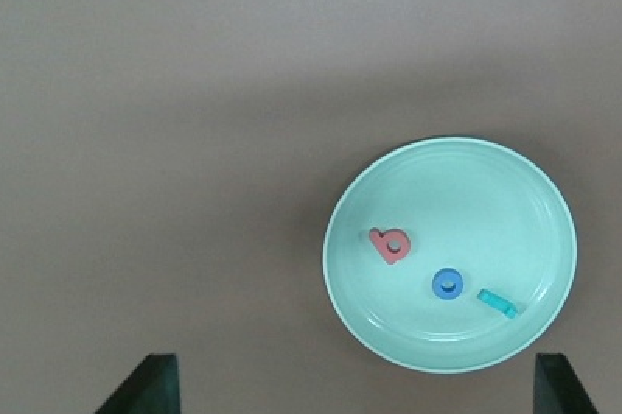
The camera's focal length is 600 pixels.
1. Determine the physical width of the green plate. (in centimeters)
Around 19.7 centimeters.
